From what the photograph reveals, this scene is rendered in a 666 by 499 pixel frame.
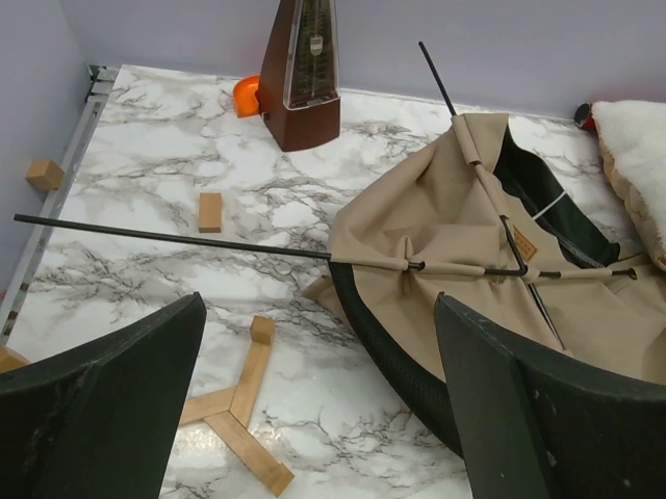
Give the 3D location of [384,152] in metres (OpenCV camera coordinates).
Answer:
(0.071, -0.148, 0.591)

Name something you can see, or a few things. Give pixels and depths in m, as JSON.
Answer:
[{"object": "tent", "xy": [468, 260], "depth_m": 0.408}]

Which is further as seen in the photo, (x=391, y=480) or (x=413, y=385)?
(x=391, y=480)

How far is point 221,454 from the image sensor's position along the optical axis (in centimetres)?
36.3

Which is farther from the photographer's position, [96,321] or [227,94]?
[227,94]

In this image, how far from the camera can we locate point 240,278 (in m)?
0.455

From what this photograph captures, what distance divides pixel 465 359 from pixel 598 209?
0.611 metres

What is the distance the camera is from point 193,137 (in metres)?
0.548

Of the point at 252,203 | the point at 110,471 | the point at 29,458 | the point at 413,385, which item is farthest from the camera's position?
the point at 252,203

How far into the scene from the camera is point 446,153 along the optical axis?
53.0cm

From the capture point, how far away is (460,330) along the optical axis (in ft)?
0.393

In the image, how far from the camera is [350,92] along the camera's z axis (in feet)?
2.127

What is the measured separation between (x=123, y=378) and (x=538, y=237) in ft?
1.776

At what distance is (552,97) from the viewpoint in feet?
2.232

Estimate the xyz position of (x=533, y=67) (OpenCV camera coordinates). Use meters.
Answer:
(0.310, -0.294, 0.633)

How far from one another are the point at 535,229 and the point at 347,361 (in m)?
0.310

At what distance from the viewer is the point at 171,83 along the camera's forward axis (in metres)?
0.596
